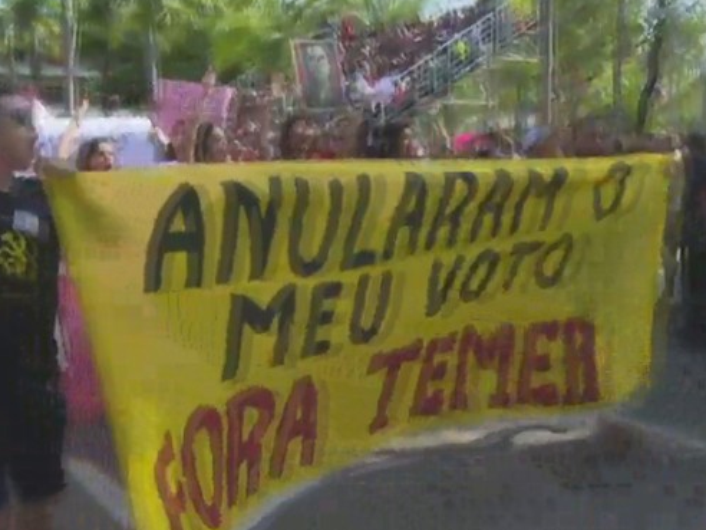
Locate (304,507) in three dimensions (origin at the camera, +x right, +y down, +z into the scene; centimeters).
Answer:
(-18, 91, 573)

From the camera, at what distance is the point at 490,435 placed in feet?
19.5

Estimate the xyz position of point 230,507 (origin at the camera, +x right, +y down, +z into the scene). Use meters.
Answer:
(-0.31, 0.61, 3.88)

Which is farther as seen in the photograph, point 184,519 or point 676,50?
point 676,50

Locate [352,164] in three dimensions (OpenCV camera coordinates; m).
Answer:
(0.00, -0.28, 4.20)

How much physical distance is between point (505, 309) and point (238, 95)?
11856mm

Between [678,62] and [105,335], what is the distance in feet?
132

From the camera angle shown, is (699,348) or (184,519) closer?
(184,519)

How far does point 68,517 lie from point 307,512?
0.89 m

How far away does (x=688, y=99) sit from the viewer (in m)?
48.4

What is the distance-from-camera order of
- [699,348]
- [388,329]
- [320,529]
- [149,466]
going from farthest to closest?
1. [699,348]
2. [320,529]
3. [388,329]
4. [149,466]

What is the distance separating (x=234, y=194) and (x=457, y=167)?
90 cm

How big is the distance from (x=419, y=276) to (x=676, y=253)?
4.42 metres

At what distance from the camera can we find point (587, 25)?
1282 inches

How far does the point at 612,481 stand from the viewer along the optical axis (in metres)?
6.16

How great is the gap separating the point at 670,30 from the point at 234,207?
972 inches

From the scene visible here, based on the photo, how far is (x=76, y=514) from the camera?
5.75m

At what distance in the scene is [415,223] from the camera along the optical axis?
4390 millimetres

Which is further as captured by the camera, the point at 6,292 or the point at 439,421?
the point at 439,421

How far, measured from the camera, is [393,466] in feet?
20.7

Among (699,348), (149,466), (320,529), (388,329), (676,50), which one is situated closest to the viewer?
(149,466)

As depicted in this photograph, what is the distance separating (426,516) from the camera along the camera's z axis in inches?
224

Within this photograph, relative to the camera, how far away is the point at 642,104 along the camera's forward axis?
19.1 m
